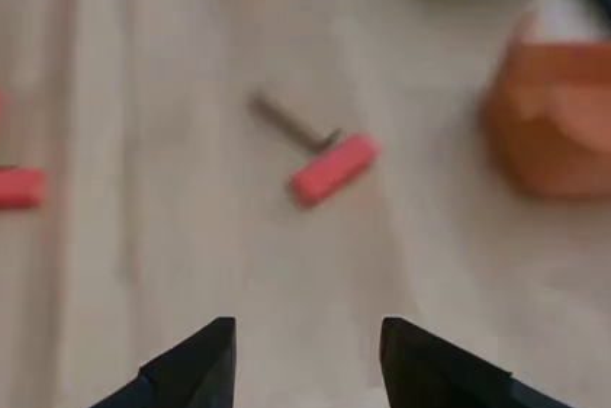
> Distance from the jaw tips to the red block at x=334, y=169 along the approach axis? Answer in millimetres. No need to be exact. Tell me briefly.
254 mm along the approach axis.
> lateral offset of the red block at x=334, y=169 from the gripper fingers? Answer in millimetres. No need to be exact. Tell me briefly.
38 mm to the right to line up with the red block at x=334, y=169.
